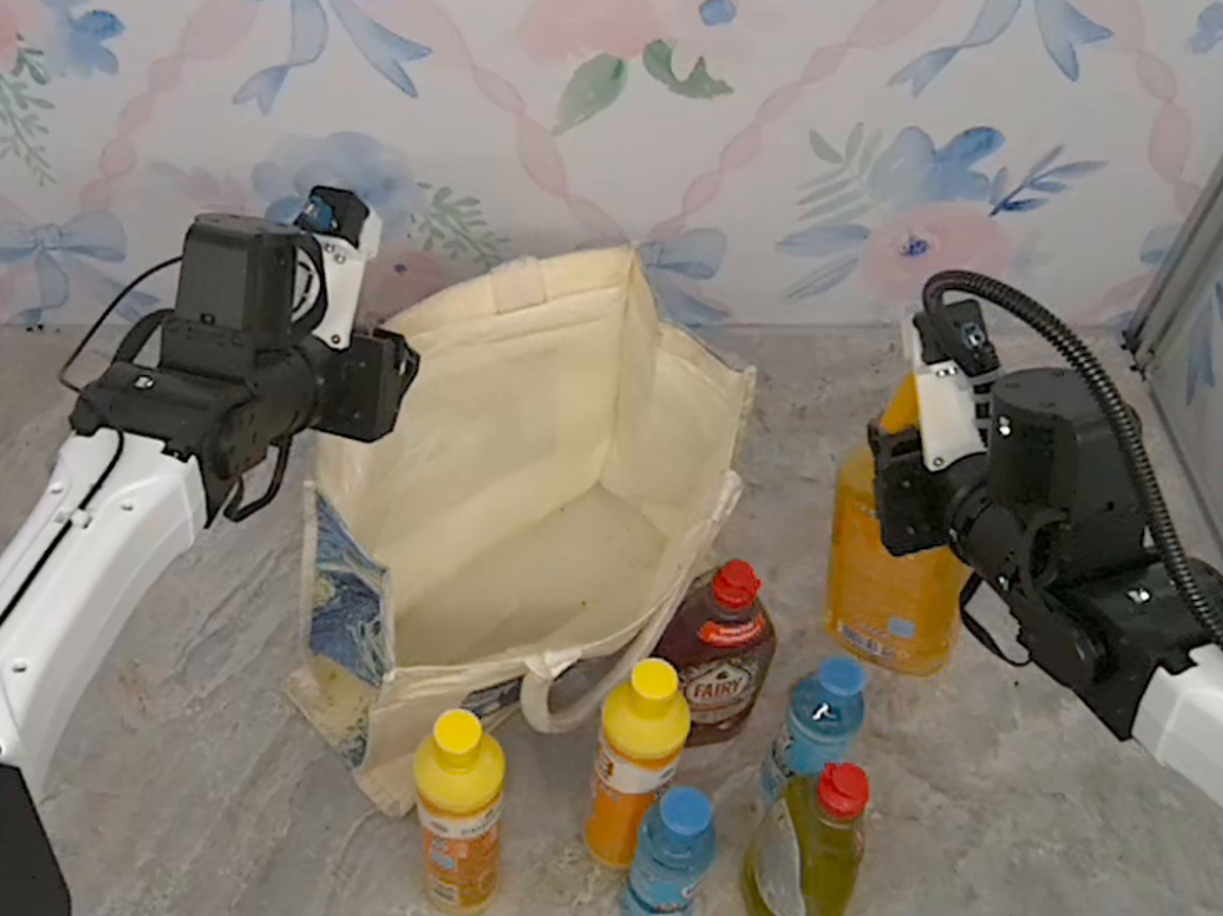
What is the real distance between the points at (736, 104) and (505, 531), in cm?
41.9
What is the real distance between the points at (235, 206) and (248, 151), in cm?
6.5
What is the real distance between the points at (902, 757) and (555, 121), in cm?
60.1
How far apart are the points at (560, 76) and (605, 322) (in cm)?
26.0
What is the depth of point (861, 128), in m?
1.100
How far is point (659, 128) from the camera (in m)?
1.095
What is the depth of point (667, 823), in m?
0.755
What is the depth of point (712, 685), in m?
0.893
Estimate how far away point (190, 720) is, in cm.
97.6
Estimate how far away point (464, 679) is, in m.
0.761
